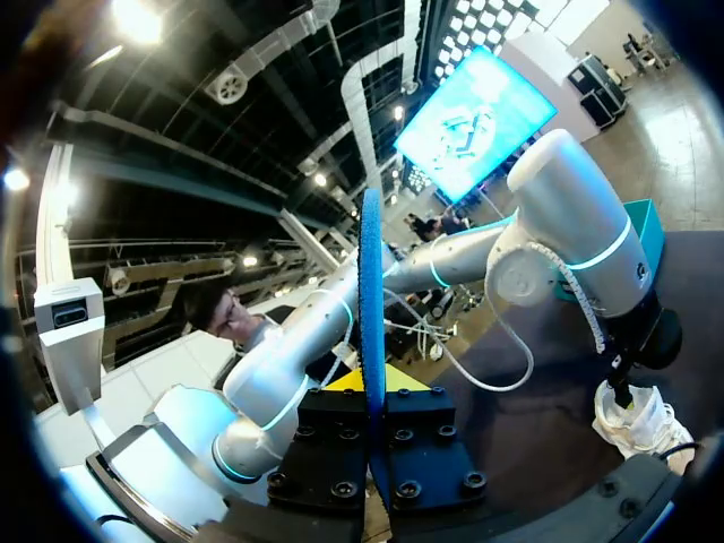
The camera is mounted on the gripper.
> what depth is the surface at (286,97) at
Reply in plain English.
The depth of the surface at (286,97) is 3.322 meters.
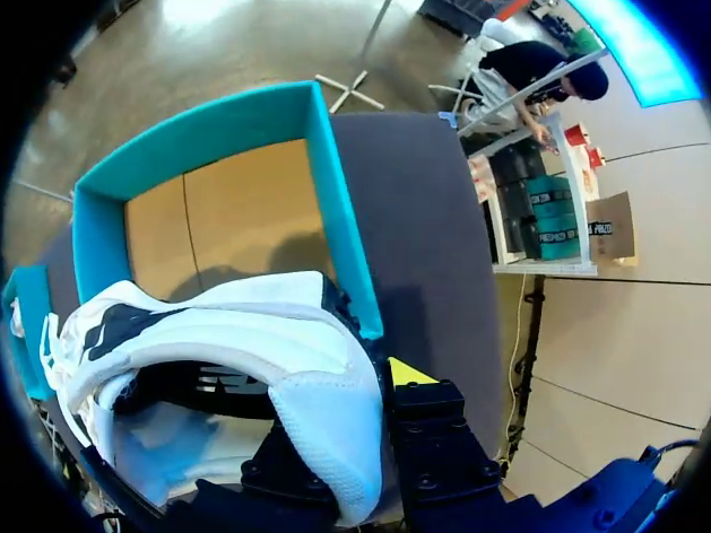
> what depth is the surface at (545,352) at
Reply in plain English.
The depth of the surface at (545,352) is 1.328 meters.
